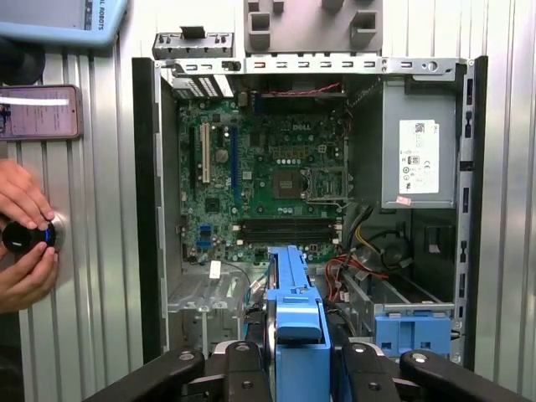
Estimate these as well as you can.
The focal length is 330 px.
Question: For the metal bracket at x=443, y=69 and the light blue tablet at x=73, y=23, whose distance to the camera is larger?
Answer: The light blue tablet, it's more distant.

